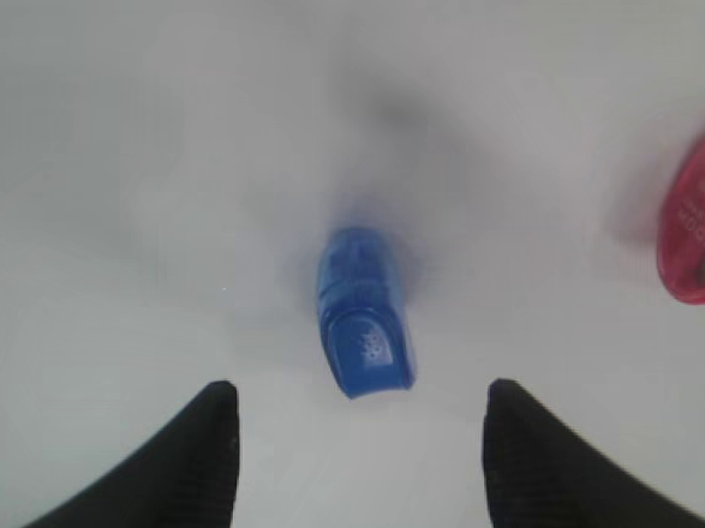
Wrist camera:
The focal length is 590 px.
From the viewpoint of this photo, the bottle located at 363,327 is 5 inches away.
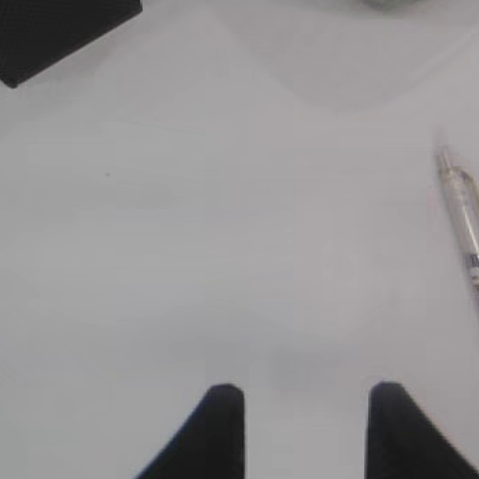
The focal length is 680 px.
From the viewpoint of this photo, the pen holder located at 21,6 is 10 inches away.
